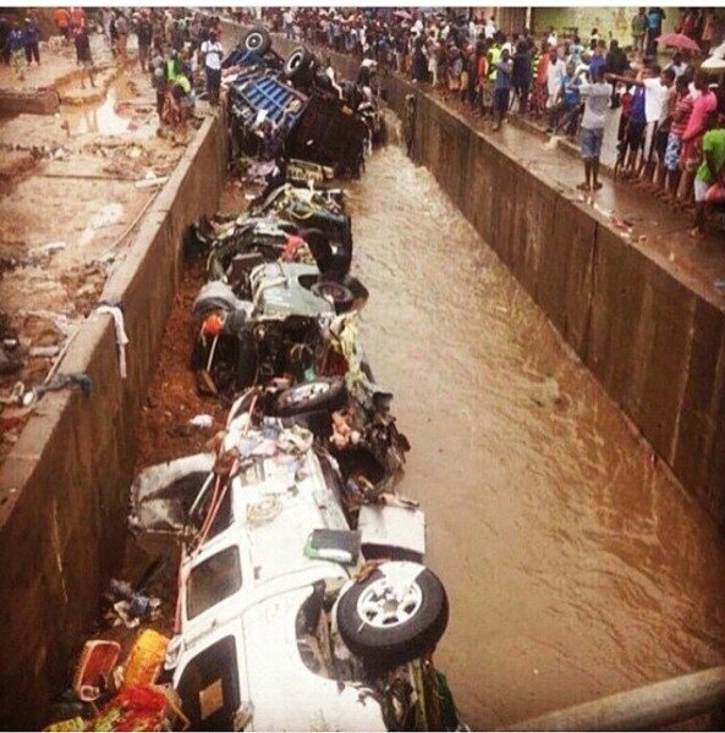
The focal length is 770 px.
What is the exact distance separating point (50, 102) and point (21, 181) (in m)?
8.36

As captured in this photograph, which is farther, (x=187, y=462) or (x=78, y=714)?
(x=187, y=462)

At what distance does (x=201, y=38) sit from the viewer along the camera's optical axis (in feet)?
107

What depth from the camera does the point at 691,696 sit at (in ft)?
12.9

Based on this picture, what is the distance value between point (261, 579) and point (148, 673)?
139cm

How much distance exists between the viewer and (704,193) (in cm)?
971

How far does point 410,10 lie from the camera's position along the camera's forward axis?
1280 inches

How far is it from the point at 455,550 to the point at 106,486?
11.4ft

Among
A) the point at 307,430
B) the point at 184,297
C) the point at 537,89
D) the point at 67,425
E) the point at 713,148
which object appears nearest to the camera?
the point at 67,425

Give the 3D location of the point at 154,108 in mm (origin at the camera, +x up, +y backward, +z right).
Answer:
(7722, -23031, -6207)

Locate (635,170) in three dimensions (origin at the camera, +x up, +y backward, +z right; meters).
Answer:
(3.34, -13.12, 4.64)

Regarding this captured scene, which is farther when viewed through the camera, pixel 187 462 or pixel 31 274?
pixel 31 274

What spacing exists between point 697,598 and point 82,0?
707cm

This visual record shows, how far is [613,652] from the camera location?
6.70 meters

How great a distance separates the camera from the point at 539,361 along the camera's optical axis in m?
11.9

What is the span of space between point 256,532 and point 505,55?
52.3ft

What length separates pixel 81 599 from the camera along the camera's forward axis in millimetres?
5809

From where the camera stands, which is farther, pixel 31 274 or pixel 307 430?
pixel 31 274

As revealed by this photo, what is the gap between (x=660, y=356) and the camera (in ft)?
29.7

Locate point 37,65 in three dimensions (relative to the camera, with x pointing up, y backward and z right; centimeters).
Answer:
(1089, -2788, -1175)

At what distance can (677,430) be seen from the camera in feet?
28.3

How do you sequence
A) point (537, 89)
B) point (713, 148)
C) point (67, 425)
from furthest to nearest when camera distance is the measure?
point (537, 89)
point (713, 148)
point (67, 425)

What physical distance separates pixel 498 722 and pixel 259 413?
339 cm
